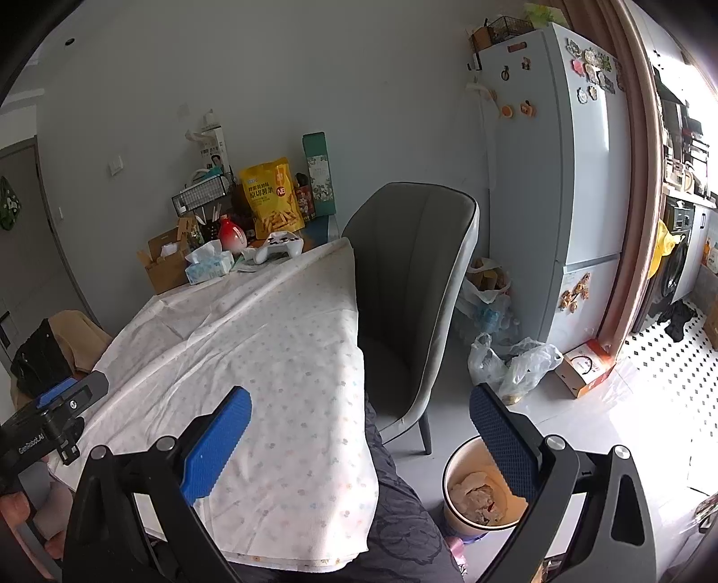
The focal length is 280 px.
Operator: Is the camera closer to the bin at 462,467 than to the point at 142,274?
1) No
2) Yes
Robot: 2) Yes
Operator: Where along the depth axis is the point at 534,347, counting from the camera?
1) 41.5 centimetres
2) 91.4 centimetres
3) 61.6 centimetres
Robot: 2) 91.4 centimetres
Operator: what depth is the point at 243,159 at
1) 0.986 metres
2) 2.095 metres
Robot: 1) 0.986 metres
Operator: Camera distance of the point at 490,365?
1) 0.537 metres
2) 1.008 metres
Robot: 2) 1.008 metres
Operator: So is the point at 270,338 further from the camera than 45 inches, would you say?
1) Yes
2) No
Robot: 2) No
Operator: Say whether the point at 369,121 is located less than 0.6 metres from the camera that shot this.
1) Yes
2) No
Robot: 2) No
